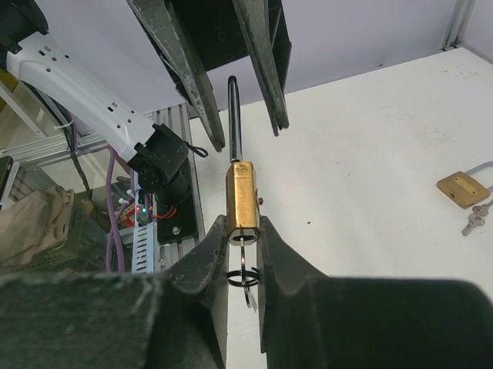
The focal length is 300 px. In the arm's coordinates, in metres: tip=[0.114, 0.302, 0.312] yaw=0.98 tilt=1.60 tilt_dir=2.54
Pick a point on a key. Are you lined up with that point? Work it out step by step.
Key: pixel (476, 221)
Where the gripper would land if lowered vertically: (244, 222)
Gap right in the image ~ 0.294 m
Gap up in the image ~ 0.167 m
Image right, in the arm's axes = (cos(yaw), sin(yaw)) = (cos(0.98), sin(0.98)) = (0.557, 0.830)
Image up, in the arm's axes = (-sin(yaw), cos(yaw)) = (-0.830, 0.557)
Move = gap right * image right + gap up * image up = 0.294 * (0.557, 0.830) + 0.167 * (-0.830, 0.557) = (0.025, 0.337) m
Goal = tip + move = (0.114, 0.302) + (0.025, 0.337) = (0.139, 0.639) m
Length of the move = sqrt(0.025**2 + 0.337**2) = 0.338 m
Lined up (within 0.02 m)? 0.338 >= 0.02, so no
